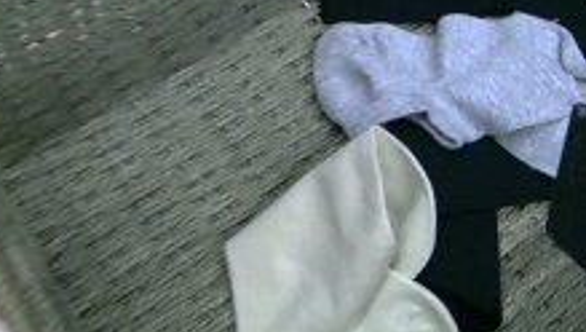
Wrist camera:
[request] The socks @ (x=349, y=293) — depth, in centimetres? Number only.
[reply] 24.5
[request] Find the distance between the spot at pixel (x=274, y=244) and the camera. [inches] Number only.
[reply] 10.2
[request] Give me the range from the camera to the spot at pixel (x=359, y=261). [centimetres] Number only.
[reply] 24.3
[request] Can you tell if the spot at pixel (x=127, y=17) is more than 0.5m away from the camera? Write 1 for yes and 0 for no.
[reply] 0
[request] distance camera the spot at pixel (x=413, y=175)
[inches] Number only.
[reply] 9.8
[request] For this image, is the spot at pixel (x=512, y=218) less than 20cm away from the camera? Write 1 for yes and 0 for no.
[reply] 0
